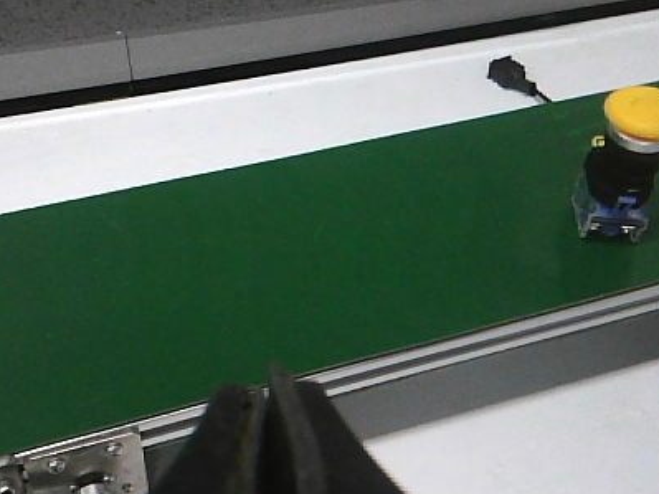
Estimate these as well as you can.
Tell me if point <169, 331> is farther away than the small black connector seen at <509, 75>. no
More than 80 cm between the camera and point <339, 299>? no
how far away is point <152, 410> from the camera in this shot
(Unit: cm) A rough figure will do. about 35 cm
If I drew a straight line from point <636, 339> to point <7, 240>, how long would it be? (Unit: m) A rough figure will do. about 0.34 m
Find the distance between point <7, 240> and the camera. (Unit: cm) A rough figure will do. about 41 cm
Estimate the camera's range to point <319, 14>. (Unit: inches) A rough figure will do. about 25 in
